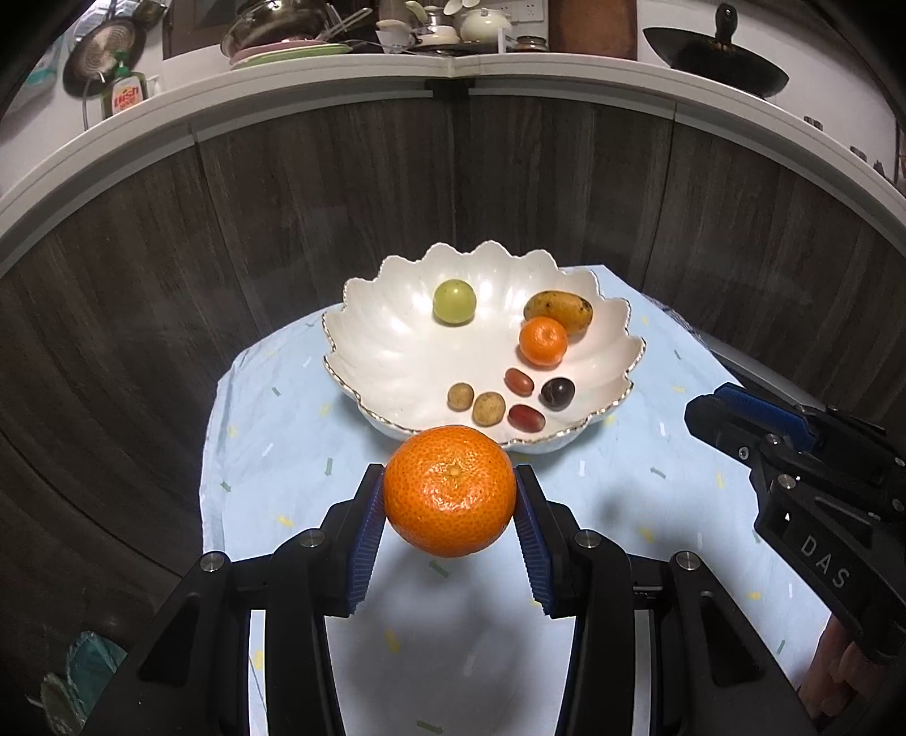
* **distance from the white scalloped bowl at (374, 345) to the large orange mandarin at (449, 490):** 26.0 cm.
* **true width of the small mandarin at (542, 341):** 4.6 cm.
* **farther item, the small mandarin at (542, 341) vs the large orange mandarin at (449, 490):** The small mandarin.
* **Euclidean the yellow-brown fruit at (558, 310)–the green grape at (453, 302):** 10.8 cm.
